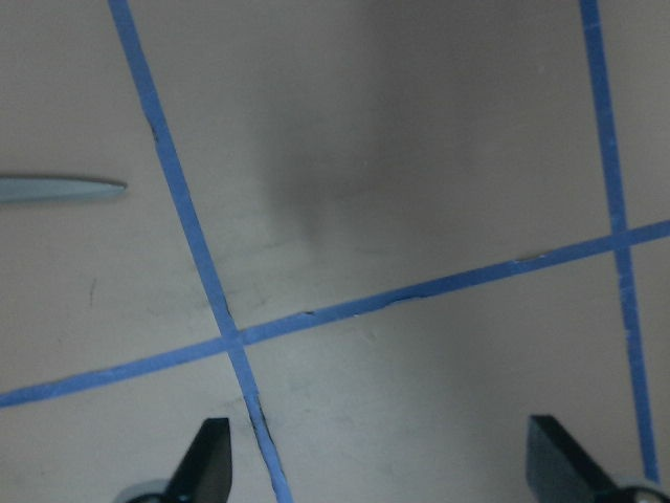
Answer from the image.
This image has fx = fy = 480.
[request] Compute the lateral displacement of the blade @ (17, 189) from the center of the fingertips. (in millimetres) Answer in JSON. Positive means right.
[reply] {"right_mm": -193}
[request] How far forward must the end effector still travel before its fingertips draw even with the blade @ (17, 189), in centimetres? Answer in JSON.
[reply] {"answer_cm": 12.0}
